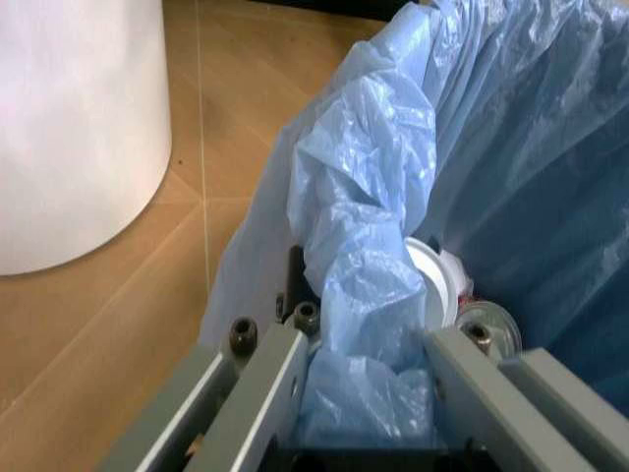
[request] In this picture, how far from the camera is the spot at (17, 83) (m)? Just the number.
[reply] 0.249
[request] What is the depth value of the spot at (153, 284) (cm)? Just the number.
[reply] 41.6
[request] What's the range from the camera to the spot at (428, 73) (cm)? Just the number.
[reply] 15.4
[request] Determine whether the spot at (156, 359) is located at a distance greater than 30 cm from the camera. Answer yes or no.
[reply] yes
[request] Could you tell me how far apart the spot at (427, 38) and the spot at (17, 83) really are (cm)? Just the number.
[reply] 30.5
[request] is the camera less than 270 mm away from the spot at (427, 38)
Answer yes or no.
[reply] yes
